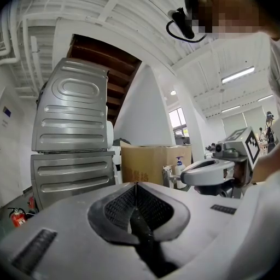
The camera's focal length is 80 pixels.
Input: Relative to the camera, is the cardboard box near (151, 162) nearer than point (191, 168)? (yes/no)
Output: no
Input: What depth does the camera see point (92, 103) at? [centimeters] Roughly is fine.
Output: about 53 centimeters
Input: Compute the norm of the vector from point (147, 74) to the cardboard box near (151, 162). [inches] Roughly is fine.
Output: about 67 inches
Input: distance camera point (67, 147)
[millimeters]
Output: about 377 millimeters
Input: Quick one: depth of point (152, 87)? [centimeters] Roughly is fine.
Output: about 130 centimeters
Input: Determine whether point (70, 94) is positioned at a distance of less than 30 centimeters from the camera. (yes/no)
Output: no
